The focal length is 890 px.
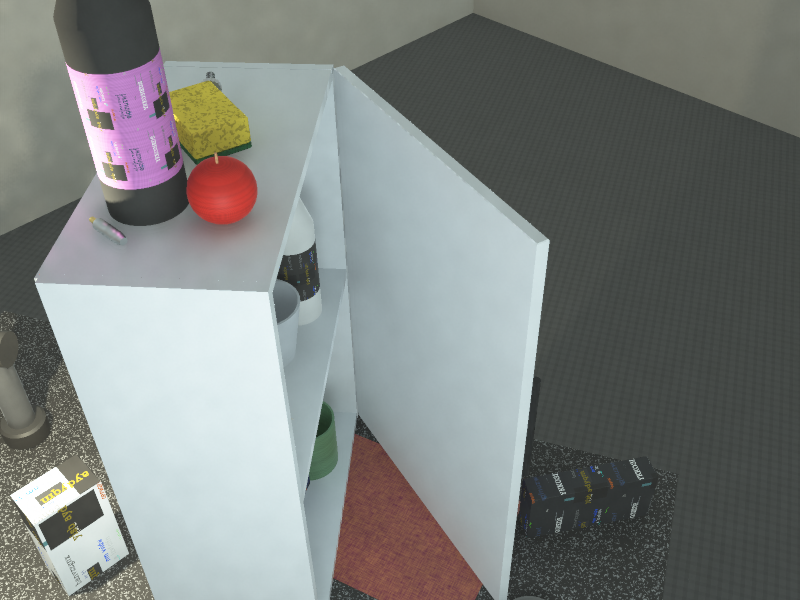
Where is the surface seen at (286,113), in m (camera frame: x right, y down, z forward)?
(-0.121, -0.199, 0.957)

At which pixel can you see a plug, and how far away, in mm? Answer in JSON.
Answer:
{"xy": [108, 231], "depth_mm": 788}

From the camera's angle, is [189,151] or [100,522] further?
[100,522]

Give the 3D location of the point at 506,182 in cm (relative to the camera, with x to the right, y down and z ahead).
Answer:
(41.5, -45.8, 348.5)

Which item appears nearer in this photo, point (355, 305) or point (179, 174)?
point (179, 174)

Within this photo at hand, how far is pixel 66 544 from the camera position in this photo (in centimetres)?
115.2

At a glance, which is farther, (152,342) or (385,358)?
(385,358)

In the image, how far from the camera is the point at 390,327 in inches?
45.99

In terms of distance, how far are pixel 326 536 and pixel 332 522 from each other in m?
0.02

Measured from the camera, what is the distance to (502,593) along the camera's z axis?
1.17 m

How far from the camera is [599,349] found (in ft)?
9.16

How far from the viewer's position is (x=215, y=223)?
0.80 m

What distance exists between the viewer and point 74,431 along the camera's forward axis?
55.92 inches

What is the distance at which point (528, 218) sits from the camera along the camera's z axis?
3.31 m

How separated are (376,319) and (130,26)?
23.16 inches

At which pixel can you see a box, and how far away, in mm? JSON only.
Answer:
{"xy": [587, 496], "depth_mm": 1222}

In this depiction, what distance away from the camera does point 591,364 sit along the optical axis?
108.00 inches

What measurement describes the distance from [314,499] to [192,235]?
2.012 feet

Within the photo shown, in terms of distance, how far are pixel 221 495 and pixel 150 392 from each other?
6.36 inches
